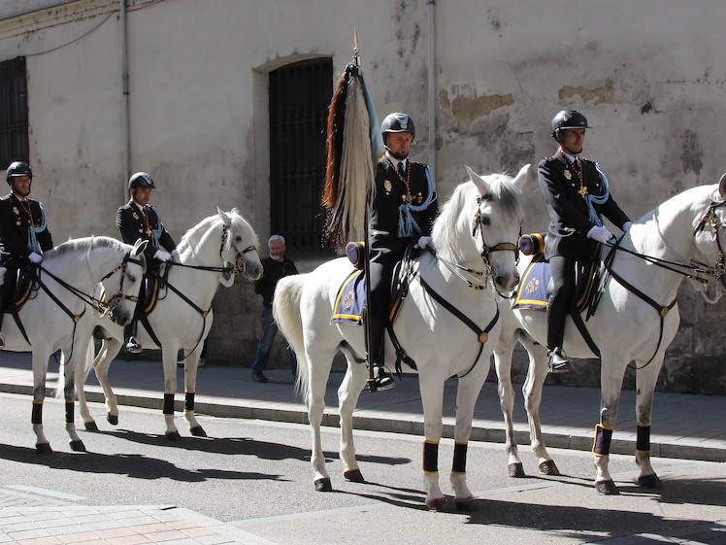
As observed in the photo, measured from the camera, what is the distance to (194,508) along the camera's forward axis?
20.9ft

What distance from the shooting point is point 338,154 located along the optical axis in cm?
678

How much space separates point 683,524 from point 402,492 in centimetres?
205

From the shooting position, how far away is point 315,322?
731cm

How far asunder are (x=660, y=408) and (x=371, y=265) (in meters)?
5.09

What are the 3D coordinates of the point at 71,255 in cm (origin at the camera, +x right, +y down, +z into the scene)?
(-296, -18, 920)

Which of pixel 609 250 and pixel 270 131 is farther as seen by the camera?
pixel 270 131

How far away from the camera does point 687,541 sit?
539 centimetres

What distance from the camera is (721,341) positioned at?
1126 centimetres

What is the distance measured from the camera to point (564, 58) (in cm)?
1245

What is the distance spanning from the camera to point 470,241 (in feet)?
19.9

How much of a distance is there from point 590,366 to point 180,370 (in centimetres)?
722

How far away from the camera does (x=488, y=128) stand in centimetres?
1318

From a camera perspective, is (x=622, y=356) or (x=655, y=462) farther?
(x=655, y=462)

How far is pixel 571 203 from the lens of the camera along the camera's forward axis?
286 inches

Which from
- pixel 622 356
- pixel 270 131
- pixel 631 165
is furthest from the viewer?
pixel 270 131

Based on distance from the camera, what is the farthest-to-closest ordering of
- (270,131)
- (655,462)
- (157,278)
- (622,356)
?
(270,131) > (157,278) > (655,462) > (622,356)

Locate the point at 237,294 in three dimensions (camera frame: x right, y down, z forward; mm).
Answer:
(-2180, 387, 15778)

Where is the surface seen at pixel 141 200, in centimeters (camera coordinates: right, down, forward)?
(-256, -83, 1048)

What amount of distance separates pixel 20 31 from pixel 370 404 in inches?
510

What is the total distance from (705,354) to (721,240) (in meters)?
5.28

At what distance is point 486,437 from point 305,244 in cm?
699

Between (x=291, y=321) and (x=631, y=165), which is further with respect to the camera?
(x=631, y=165)
